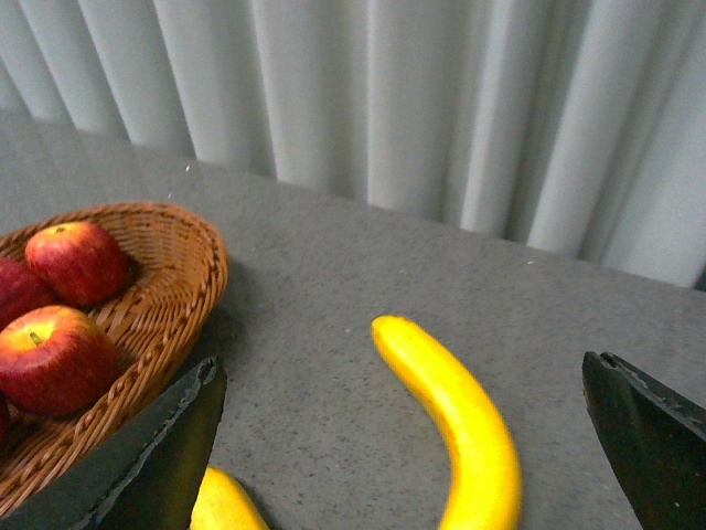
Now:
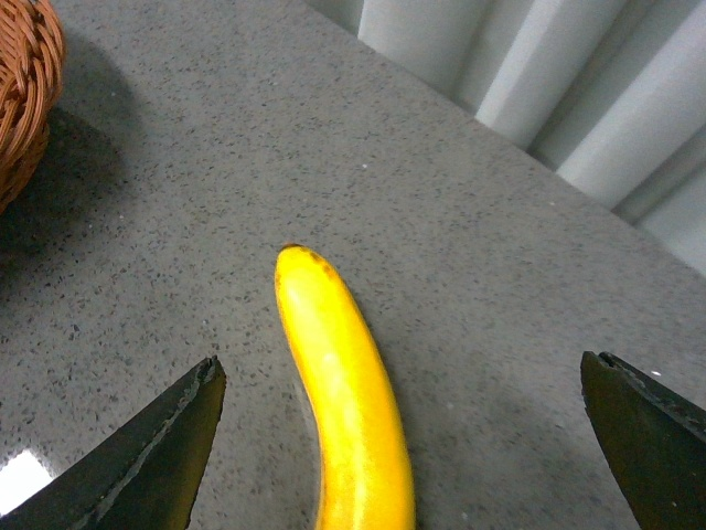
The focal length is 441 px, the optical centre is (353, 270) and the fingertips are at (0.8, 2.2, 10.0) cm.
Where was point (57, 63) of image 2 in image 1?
[225, 267]
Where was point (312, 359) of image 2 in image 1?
[415, 367]
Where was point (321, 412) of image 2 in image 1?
[430, 404]
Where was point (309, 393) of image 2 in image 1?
[418, 397]
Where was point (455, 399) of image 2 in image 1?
[512, 385]
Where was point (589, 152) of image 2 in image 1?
[541, 225]
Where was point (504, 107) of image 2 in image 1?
[477, 215]
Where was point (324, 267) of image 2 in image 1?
[403, 320]
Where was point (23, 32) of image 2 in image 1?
[206, 260]
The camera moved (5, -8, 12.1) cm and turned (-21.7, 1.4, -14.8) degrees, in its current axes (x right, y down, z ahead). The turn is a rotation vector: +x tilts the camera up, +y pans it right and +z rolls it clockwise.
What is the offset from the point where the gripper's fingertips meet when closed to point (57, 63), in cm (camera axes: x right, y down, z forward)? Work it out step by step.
Same point in image 1: (225, 267)
Lens distortion: small
Without the rotation = (225, 267) rotated by (21.7, -1.4, 14.8) degrees = (229, 53)
Shift in x = 229 - 57 = 172 px
Pixels from centre = 229 - 353 = -124 px
Depth = (focal length * move right - pixels from centre * move ahead) / shift = (441 * 5 - (-124) * 12.1) / 172 = (2205 - (-1500.4)) / 172 = 3705.4 / 172 = 21.5 cm
Right of the camera ≈ -14.6 cm
Down from the camera ≈ -10.2 cm
Offset = (right, down, depth) - fingertips = (-14.6, -10.2, 21.5) - (0.8, 2.2, 10.0) = (-15.4, -12.4, 11.5) cm
Between the fingers? no
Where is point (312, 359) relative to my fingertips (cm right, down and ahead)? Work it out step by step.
Same point in image 1: (415, 367)
Lens distortion: small
Without the rotation = (415, 367) rotated by (21.7, -1.4, 14.8) degrees = (398, 211)
Shift in y = 211 - 359 = -148 px
Pixels from centre = 211 - 270 = -59 px
Depth = (focal length * move down - pixels from centre * move ahead) / shift = (441 * (-8) - (-59) * 12.1) / (-148) = (-3528 - (-713.9)) / (-148) = -2814.1 / (-148) = 19.0 cm
Right of the camera = (x - centre x) * depth / focal length = (312 - 353) * 19.0 / 441 = -1.8 cm
Down from the camera = (y - centre y) * depth / focal length = (359 - 270) * 19.0 / 441 = 3.8 cm
Offset = (right, down, depth) - fingertips = (-1.8, 3.8, 19.0) - (0.8, 2.2, 10.0) = (-2.6, 1.6, 9.0) cm
Between the fingers? no
